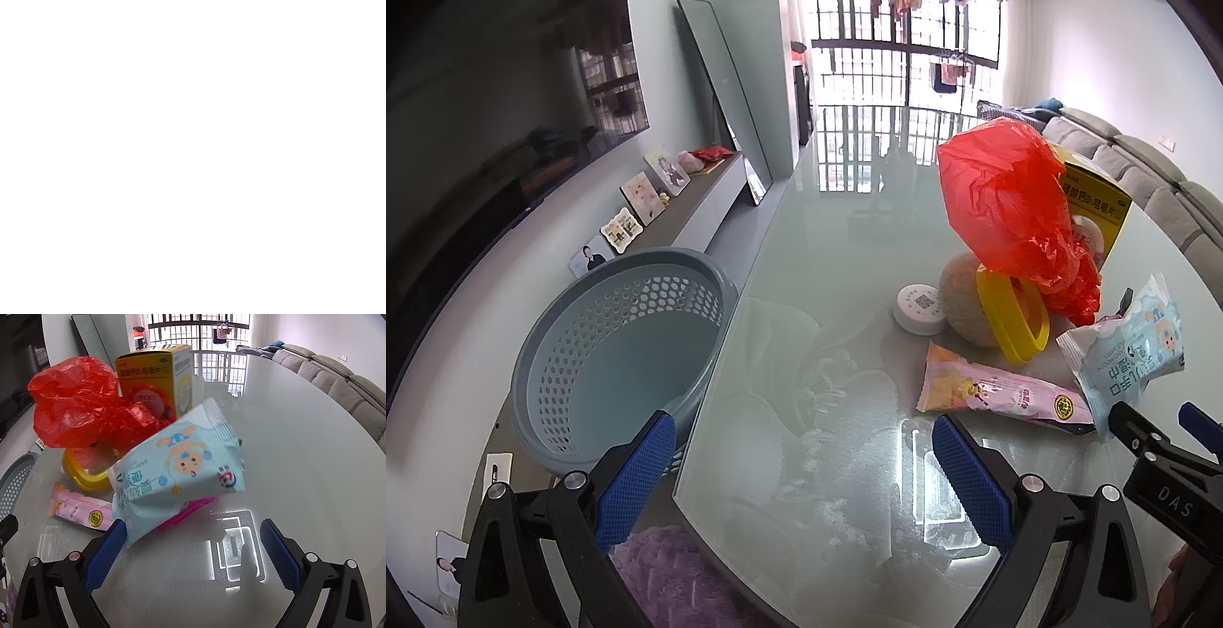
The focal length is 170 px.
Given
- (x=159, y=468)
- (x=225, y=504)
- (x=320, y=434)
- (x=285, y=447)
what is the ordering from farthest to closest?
1. (x=320, y=434)
2. (x=285, y=447)
3. (x=225, y=504)
4. (x=159, y=468)

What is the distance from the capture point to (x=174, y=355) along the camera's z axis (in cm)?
11.6

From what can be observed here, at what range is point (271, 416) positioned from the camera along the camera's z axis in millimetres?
260

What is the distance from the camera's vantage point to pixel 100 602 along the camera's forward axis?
8.6 cm

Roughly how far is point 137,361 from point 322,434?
0.310 meters

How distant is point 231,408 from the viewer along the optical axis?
27.3 cm

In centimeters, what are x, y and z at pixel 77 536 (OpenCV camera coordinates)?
(-11.3, 6.2, 12.4)

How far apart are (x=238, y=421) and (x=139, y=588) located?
0.809ft

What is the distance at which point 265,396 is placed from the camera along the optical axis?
323 millimetres

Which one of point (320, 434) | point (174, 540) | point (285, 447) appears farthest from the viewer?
point (320, 434)

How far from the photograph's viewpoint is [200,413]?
10.9cm

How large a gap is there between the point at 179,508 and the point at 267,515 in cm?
8.9

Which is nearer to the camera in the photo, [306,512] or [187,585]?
[187,585]

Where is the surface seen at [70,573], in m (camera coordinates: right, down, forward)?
(-0.053, 0.043, 0.046)

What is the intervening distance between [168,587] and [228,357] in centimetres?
88.8

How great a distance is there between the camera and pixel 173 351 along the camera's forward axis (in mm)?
113

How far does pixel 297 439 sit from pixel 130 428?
0.757 ft

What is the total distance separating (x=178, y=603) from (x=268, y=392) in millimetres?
429

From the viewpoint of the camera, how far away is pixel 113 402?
128mm

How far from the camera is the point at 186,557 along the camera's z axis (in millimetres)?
116

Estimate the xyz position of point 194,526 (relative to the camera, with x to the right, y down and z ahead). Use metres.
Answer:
(0.001, 0.047, 0.134)

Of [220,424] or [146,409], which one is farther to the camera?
[146,409]

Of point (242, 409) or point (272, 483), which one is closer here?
point (272, 483)
